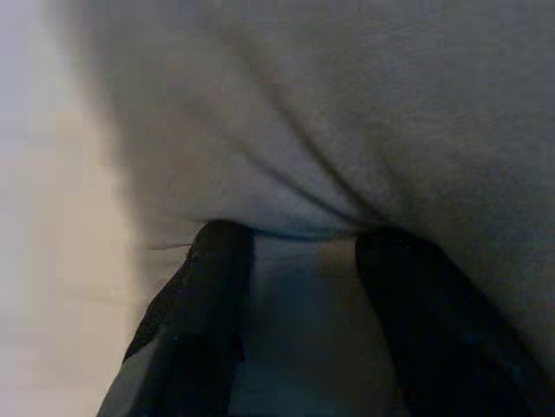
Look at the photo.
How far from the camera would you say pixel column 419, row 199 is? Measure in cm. The camera sees pixel column 419, row 199 at a depth of 7.1 cm.
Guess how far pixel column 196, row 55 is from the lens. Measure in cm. The photo places pixel column 196, row 55 at a depth of 7.7 cm.
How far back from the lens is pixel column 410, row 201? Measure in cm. From where the picture was taken, pixel column 410, row 201 is about 7.3 cm away.
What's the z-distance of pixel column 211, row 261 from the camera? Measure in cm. The scene depth at pixel column 211, row 261 is 7.2 cm.
